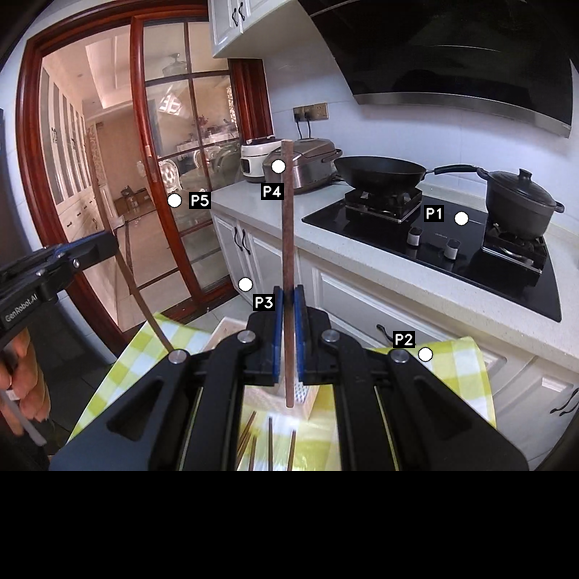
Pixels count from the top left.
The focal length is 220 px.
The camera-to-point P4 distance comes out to 887 mm.
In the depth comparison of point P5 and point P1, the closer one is point P1.
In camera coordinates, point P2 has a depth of 325 mm.
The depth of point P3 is 1277 mm.
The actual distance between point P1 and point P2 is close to 478 mm.
